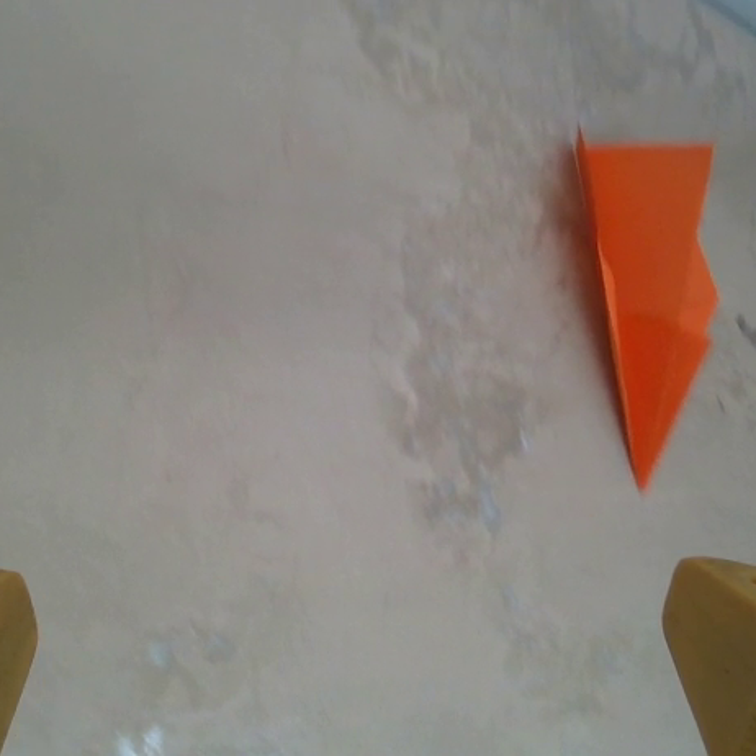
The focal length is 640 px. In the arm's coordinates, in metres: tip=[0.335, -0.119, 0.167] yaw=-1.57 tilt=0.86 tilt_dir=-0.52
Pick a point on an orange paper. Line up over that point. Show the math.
Orange paper: pixel (643, 190)
Going straight down, the gripper lands at: (119, 554)
Error right in the picture ≈ 0.255 m
Error up in the picture ≈ 0.193 m
Picture right, in the arm's axes = (cos(yaw), sin(yaw)) = (cos(-1.57), sin(-1.57)) = (0.001, -1.000)
Picture up, in the arm's axes = (-sin(yaw), cos(yaw)) = (1.000, 0.001)
Move = error right * picture right + error up * picture up = 0.255 * (0.001, -1.000) + 0.193 * (1.000, 0.001) = (0.193, -0.255) m
New position = tip + move = (0.335, -0.119) + (0.193, -0.255) = (0.528, -0.374) m
Distance to move = sqrt(0.193^2 + (-0.255)^2) = 0.320 m
Lined up before the move (within 0.02 m)? 0.320 >= 0.02, so no
